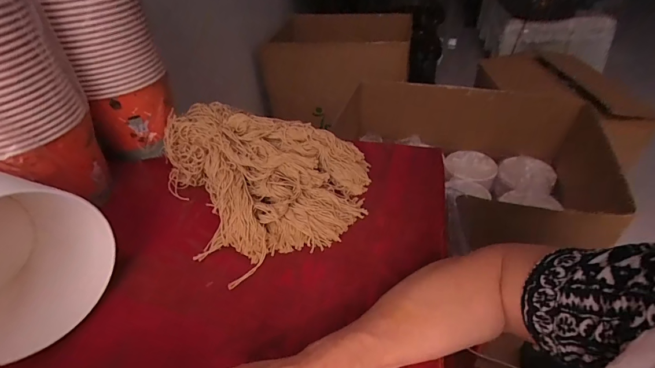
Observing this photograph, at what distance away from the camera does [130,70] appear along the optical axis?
0.525 m

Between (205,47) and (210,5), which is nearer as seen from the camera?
(210,5)

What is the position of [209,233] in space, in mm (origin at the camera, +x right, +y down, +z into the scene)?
(-163, 68, 464)

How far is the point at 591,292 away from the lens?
0.805 ft

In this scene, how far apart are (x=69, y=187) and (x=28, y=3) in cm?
22.6

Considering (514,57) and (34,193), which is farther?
(514,57)

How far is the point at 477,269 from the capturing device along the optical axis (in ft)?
1.057

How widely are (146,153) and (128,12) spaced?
232 millimetres

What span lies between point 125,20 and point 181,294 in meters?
0.402

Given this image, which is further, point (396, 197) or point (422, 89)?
point (422, 89)

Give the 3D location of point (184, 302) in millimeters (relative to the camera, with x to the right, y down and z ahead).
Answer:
(-163, 136, 385)

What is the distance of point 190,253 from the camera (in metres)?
0.446

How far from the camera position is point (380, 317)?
0.984 feet

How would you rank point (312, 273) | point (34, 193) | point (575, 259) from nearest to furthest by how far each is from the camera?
point (575, 259)
point (34, 193)
point (312, 273)

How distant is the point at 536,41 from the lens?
7.143ft

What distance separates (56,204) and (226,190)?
0.597 ft

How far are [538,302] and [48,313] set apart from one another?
463mm

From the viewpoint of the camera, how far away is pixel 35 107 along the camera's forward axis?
40.8cm

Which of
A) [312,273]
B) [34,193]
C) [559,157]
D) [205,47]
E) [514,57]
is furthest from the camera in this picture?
[514,57]

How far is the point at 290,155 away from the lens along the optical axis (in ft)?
1.635

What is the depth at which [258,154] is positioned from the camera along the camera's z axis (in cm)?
49.6

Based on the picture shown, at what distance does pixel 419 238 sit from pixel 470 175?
2.335 feet

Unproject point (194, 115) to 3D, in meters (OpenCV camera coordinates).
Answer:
(-0.231, -0.119, 0.583)
